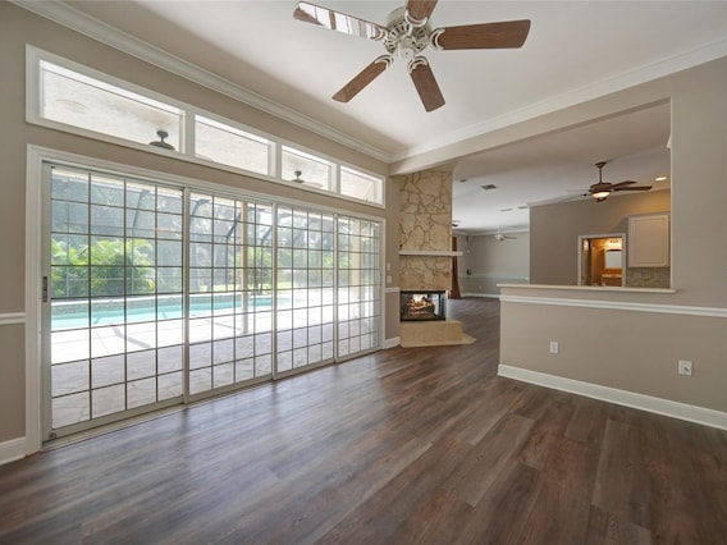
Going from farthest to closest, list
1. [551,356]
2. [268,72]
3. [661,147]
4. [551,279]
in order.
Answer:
[551,279] > [661,147] > [551,356] > [268,72]

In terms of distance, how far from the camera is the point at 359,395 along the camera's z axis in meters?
3.14

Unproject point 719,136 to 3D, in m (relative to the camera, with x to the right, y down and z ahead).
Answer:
(3.02, -1.16, 2.52)

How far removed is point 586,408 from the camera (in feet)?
9.48

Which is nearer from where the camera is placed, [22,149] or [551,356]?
[22,149]

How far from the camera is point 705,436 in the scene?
2.40 metres

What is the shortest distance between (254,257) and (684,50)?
4469mm

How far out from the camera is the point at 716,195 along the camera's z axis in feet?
8.32

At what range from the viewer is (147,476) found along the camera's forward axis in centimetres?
192

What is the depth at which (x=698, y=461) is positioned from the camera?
2096 mm

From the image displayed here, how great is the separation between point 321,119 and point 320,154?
0.42m

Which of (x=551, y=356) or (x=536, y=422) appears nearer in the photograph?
(x=536, y=422)

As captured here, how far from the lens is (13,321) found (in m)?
2.08

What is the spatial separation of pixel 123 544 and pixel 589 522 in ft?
7.79

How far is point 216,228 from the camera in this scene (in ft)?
10.2

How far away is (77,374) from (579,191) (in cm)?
893

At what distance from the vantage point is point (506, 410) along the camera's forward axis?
2867 mm

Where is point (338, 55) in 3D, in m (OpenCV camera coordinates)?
(-0.22, -1.93, 2.65)

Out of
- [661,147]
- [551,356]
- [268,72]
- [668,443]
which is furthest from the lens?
[661,147]

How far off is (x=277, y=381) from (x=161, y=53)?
3.45 metres

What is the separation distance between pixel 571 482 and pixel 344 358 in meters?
2.93

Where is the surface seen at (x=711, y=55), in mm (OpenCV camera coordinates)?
(2935, -1836, 2516)

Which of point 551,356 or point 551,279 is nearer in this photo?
point 551,356
